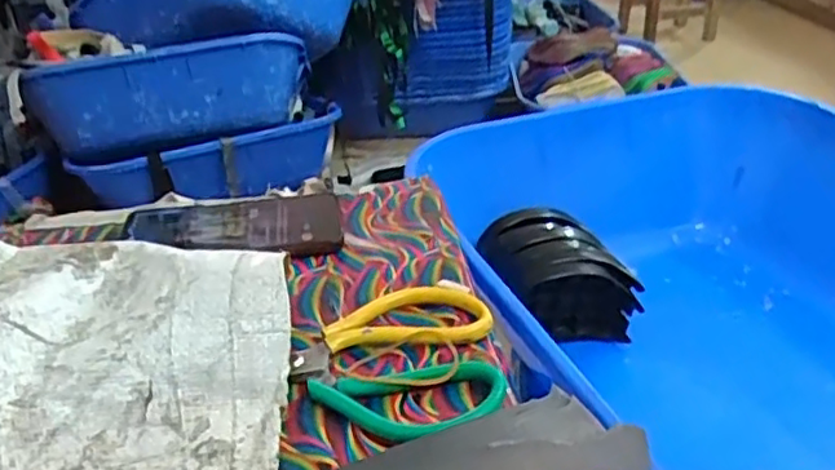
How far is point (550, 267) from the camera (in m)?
0.730
